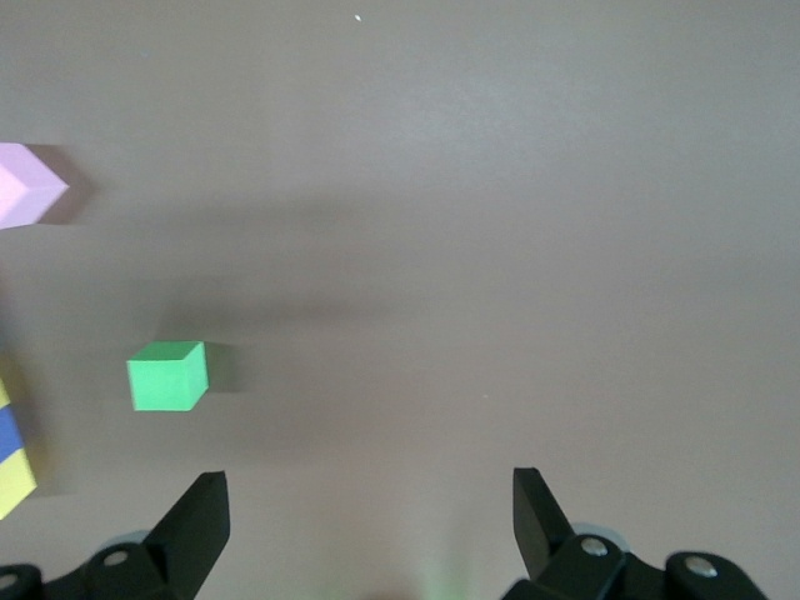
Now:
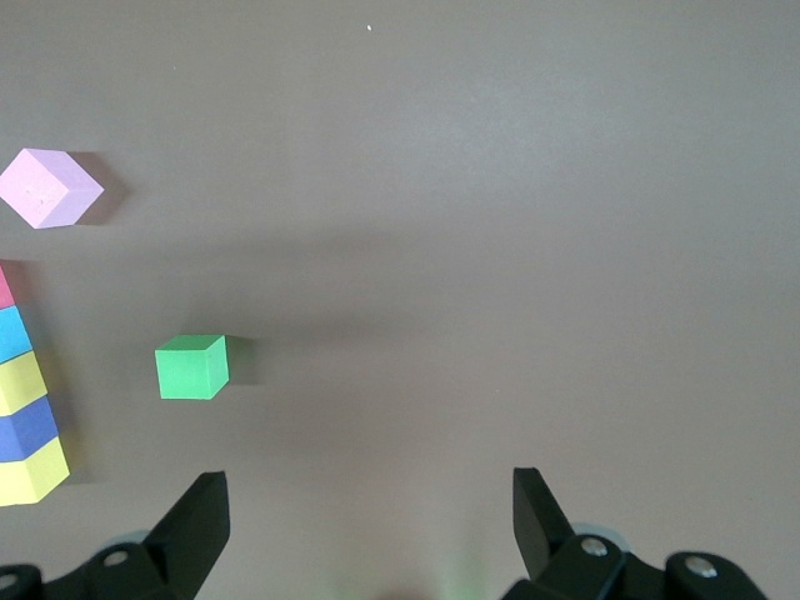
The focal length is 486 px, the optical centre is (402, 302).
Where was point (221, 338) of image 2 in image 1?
[200, 345]
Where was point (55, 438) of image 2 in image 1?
[19, 449]
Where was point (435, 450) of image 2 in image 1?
[422, 455]
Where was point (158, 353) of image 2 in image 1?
[130, 363]
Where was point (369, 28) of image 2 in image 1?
[358, 18]
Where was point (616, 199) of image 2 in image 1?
[610, 203]
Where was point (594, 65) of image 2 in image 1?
[591, 65]
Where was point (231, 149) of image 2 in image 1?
[208, 145]
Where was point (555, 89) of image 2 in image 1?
[551, 89]
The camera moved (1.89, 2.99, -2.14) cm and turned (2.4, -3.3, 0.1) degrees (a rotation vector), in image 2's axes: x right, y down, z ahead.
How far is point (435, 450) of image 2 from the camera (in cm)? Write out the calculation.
Same point in image 1: (422, 455)
Lens distortion: small
Without the rotation = (422, 455) rotated by (-2.4, 3.3, -0.1) degrees = (451, 478)
Parallax in y = 478 - 450 = 28 px
Pixels from centre = 478 - 302 = 176 px
Depth = (focal length * move down - pixels from centre * move ahead) / parallax = (486 * 2.99 - 176 * (-2.14)) / 28 = (1453.14 - (-376.64)) / 28 = 1829.78 / 28 = 65.3 cm
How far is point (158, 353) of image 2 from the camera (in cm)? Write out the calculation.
Same point in image 1: (130, 363)
Lens distortion: small
Without the rotation = (130, 363) rotated by (-2.4, 3.3, -0.1) degrees = (164, 382)
Parallax in y = 382 - 353 = 29 px
Pixels from centre = 382 - 302 = 80 px
Depth = (focal length * move down - pixels from centre * move ahead) / parallax = (486 * 2.99 - 80 * (-2.14)) / 29 = (1453.14 - (-171.2)) / 29 = 1624.34 / 29 = 56.0 cm
